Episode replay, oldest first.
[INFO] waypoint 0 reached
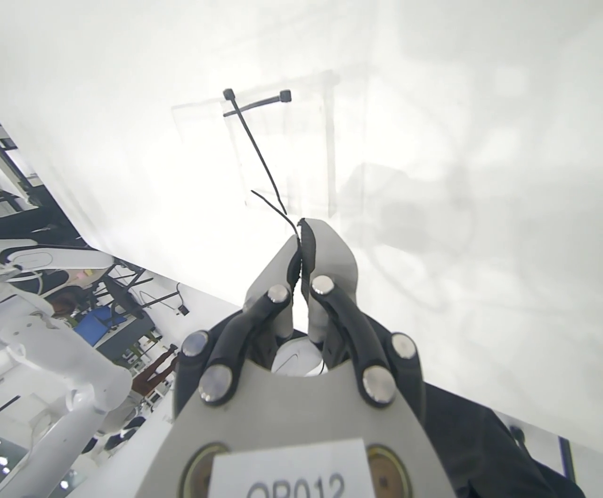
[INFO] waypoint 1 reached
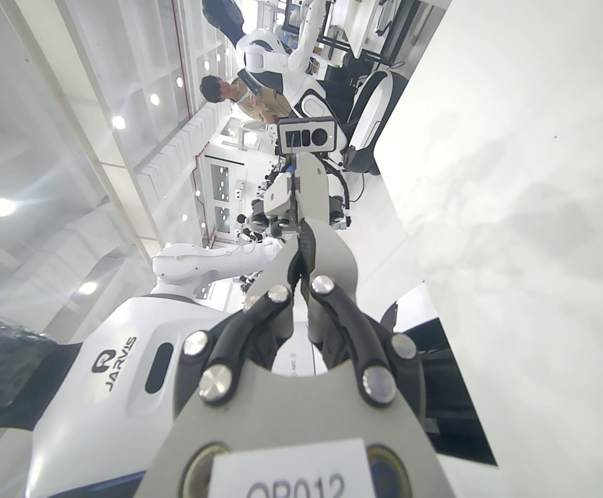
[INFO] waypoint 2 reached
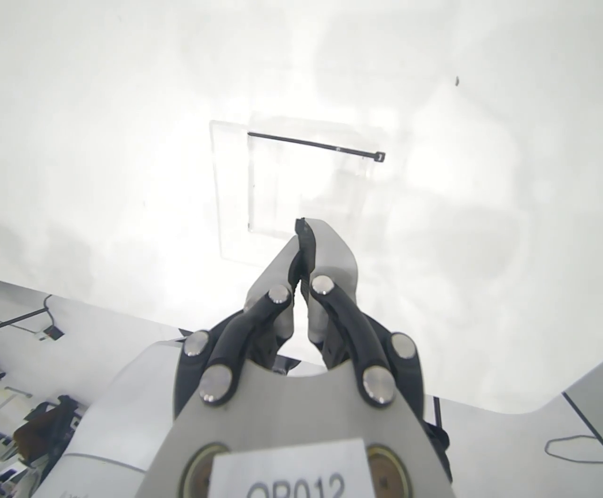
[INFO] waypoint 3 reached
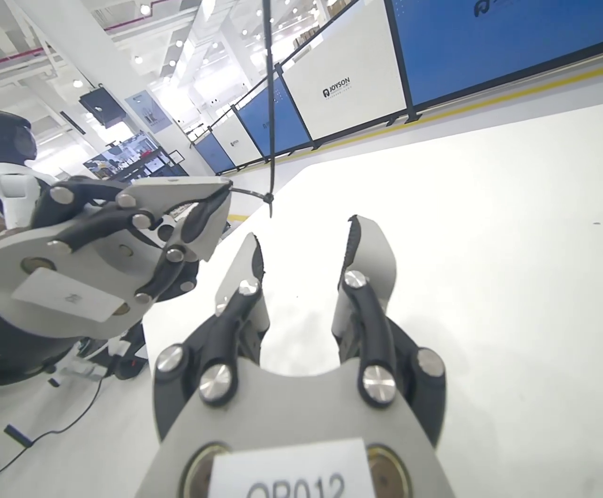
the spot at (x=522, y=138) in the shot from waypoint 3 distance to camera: 28.4 centimetres
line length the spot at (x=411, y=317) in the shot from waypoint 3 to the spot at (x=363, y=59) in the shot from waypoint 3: 204.1 centimetres
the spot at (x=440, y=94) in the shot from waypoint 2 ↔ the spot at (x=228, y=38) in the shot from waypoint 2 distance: 13.2 centimetres
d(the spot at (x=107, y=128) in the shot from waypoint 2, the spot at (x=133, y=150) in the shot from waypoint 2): 2.3 centimetres
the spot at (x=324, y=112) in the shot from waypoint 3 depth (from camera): 205.3 centimetres
